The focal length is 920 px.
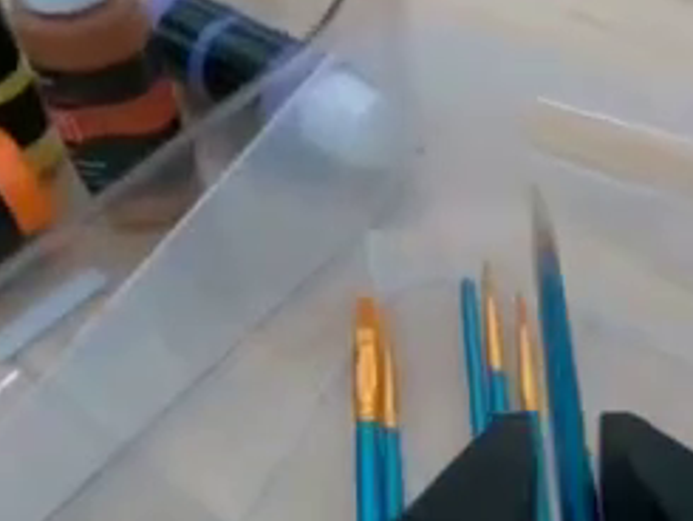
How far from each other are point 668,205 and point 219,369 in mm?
152

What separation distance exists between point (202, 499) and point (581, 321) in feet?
0.39

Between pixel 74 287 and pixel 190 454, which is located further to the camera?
pixel 74 287

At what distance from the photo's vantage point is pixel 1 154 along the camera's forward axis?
29.1cm

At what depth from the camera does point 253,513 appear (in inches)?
9.43

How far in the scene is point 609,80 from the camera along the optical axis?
0.34 metres

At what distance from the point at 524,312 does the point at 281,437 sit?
0.08 meters

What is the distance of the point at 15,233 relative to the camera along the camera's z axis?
29.5cm

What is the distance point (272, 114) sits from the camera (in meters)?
0.22

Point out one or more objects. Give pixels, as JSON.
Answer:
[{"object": "blue brush", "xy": [550, 344]}]

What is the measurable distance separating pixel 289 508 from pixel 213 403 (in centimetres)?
4.1

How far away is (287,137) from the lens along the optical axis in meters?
0.22

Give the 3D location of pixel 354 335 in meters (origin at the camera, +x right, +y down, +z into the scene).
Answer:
(0.003, 0.022, 0.271)

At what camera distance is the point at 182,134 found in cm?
29.7

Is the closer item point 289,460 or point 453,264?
point 289,460

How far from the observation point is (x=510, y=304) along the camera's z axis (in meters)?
0.27

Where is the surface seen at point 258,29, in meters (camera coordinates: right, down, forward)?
(-0.028, -0.077, 0.315)

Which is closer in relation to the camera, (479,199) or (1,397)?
(1,397)
